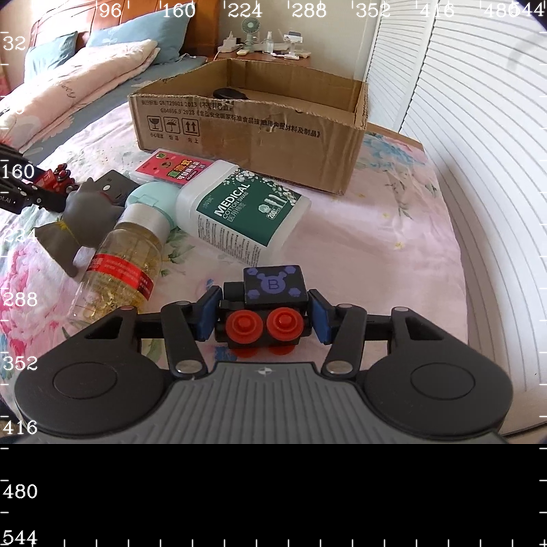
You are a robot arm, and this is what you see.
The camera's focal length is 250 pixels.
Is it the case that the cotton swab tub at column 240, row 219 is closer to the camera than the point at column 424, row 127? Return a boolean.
True
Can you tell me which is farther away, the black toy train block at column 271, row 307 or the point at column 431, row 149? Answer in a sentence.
That would be the point at column 431, row 149.
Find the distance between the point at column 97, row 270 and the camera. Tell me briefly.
Somewhere near 12 centimetres.
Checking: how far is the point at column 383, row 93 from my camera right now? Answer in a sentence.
I'd estimate 89 centimetres.
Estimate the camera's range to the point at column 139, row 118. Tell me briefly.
24 centimetres or so.
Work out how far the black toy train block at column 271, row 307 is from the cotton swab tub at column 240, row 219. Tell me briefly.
Around 7 centimetres, point to point.
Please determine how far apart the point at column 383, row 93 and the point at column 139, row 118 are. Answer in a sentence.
The distance is about 103 centimetres.
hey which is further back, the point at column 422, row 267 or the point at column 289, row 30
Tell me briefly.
Farther: the point at column 289, row 30
